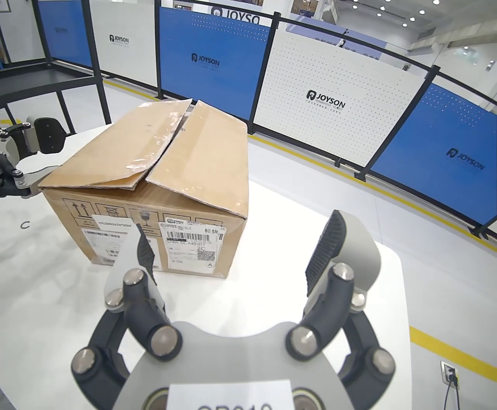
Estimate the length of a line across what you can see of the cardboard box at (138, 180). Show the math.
True size ≈ 23.9 cm
Opposite edges: (54, 170), (247, 194)
Size in the image = √((247 − 54)² + (194 − 170)²) = 194 px
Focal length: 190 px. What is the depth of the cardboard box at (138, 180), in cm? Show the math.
Distance = focal length × true size ÷ size in the image = 190 × 23.9 ÷ 194 = 23.4 cm
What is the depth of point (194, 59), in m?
2.211
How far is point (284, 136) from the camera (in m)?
2.330
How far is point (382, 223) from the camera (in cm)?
162.3
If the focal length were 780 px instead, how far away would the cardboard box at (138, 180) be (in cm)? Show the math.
Distance = focal length × true size ÷ size in the image = 780 × 23.9 ÷ 194 = 96.1 cm
